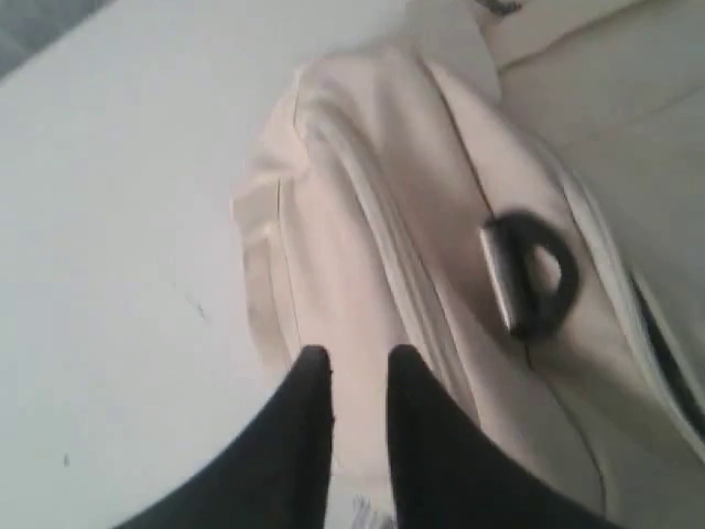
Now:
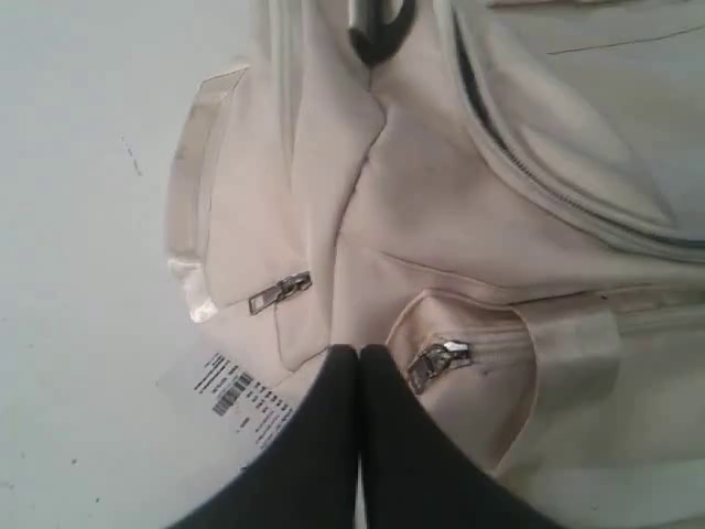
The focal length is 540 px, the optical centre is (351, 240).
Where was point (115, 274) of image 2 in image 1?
hidden
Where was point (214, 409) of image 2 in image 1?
out of view
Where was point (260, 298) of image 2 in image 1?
hidden
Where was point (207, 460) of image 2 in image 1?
out of view
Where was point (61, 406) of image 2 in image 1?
out of view
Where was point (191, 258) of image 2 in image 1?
hidden
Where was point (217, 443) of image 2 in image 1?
out of view
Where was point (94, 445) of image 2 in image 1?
out of view
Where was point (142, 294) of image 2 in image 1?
hidden
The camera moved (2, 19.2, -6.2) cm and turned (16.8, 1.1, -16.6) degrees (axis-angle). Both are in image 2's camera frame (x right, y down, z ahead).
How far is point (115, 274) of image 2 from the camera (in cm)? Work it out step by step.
Same point in image 1: hidden, so can't triangulate
Estimated depth ~ 36.9 cm
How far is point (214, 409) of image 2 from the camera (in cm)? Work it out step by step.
Same point in image 1: out of view, so can't triangulate
Estimated depth ~ 32.4 cm
